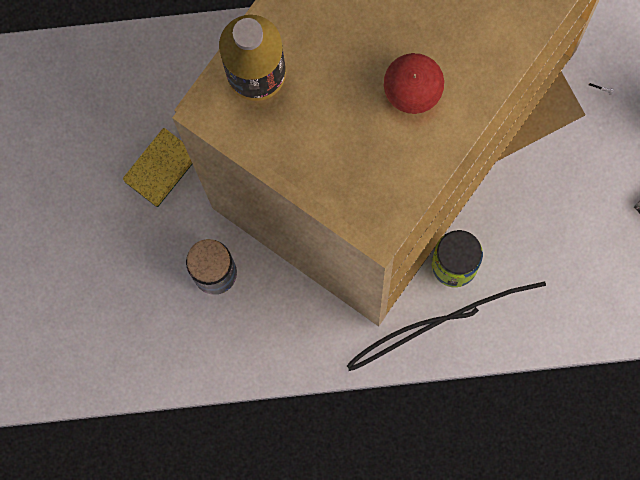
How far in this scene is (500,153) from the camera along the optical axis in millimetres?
2755

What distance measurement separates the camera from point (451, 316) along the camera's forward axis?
107.70 inches

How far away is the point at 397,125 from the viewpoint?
2156 millimetres

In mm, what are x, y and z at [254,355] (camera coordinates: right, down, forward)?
(-90, 159, 2739)

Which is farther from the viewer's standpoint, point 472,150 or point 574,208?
point 574,208

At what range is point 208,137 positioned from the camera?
2.157 meters

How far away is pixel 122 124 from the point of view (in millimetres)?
2790

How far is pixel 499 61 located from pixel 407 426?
131.7cm

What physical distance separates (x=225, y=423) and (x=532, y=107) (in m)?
0.916

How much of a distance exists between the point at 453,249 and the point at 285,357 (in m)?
0.292

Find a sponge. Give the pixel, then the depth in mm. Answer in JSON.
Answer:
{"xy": [159, 168], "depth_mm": 2752}

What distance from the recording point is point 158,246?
276.4 centimetres

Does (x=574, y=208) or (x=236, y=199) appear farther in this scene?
(x=574, y=208)

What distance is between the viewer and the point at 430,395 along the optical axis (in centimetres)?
338.4

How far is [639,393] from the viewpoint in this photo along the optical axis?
3.378 meters

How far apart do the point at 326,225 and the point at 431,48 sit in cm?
22.6

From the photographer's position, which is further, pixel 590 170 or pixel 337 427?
pixel 337 427

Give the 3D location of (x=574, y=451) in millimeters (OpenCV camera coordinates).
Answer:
(431, 358, 3366)
